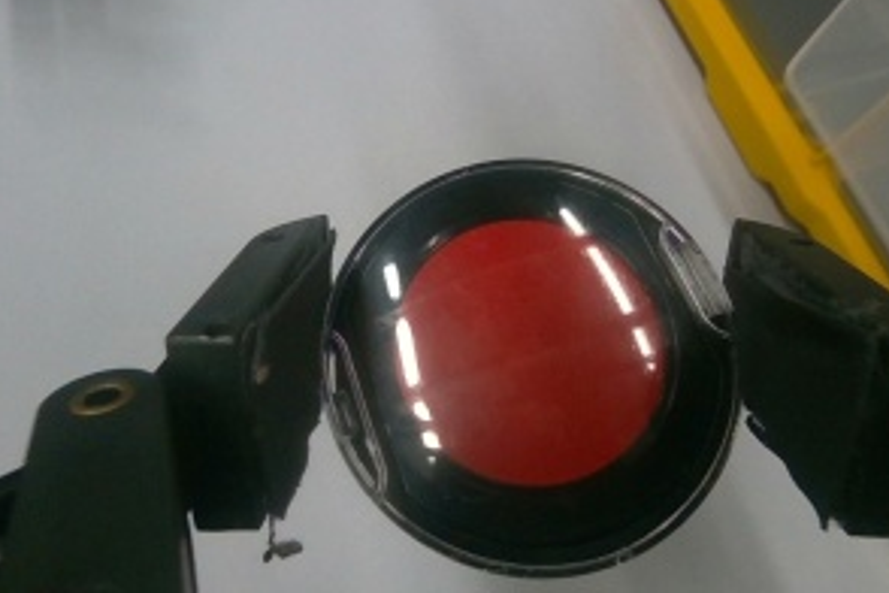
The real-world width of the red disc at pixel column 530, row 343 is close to 0.03 m.
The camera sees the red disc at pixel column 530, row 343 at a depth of 0.08 m.
